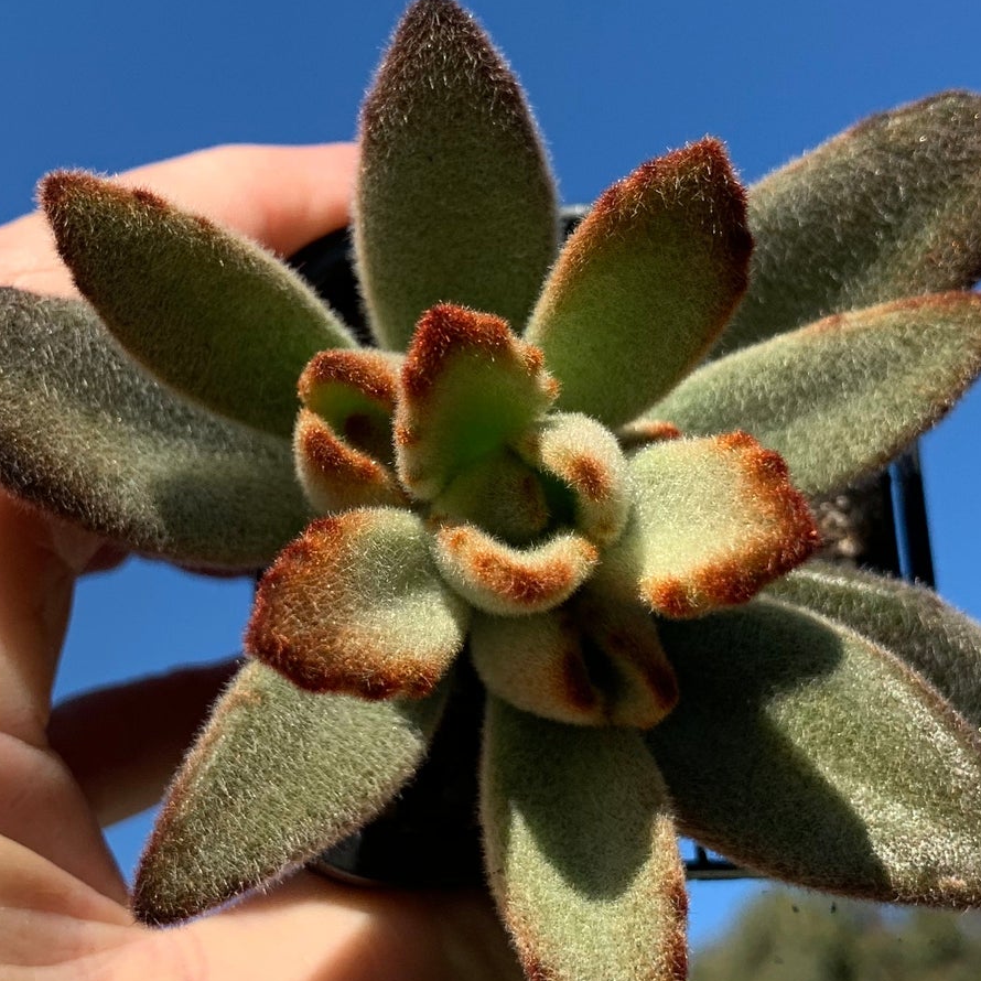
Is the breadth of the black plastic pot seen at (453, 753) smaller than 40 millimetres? No.
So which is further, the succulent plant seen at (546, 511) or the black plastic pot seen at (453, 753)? The black plastic pot.
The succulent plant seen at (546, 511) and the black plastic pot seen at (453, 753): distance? 0.038 metres.
